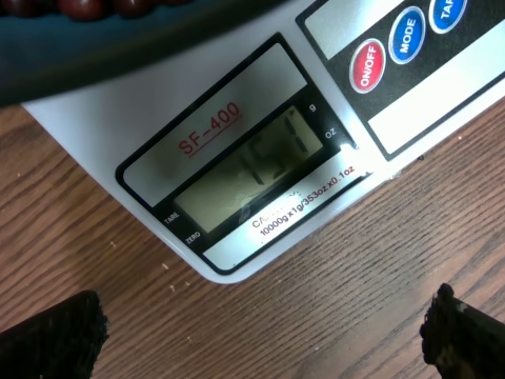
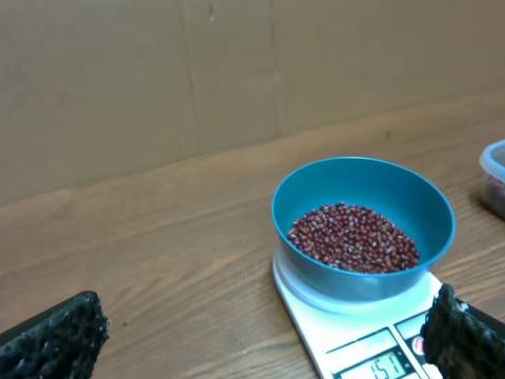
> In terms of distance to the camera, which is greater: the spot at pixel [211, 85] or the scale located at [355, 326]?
The spot at pixel [211, 85]
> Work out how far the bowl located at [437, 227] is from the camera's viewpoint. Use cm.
32.0 cm
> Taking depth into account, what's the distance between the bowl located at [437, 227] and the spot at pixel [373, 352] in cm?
13.2 cm
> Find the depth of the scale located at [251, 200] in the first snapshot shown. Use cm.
11.9 cm
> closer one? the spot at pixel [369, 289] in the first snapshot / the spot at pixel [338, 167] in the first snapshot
The spot at pixel [338, 167] in the first snapshot
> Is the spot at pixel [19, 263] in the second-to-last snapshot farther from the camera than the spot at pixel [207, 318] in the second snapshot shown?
No
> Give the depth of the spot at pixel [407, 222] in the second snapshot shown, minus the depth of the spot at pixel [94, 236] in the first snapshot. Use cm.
22.5 cm
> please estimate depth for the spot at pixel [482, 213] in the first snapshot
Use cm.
13.7 cm
